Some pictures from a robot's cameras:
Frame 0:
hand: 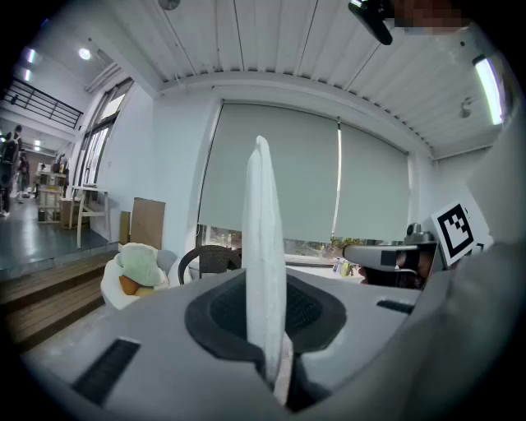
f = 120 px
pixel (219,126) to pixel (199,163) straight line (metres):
0.64
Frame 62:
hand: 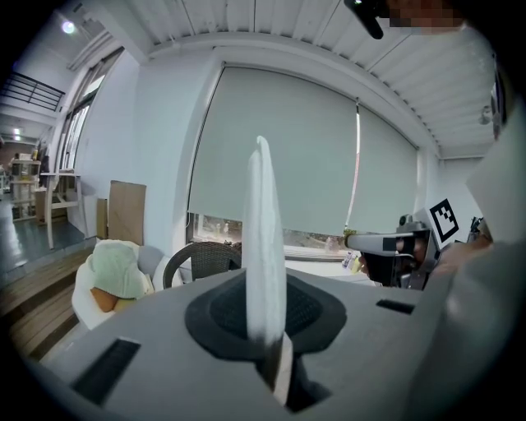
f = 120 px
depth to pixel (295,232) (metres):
1.51
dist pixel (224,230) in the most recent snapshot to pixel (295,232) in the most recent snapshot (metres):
0.94
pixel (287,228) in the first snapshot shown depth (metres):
1.48
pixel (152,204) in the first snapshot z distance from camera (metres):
1.28
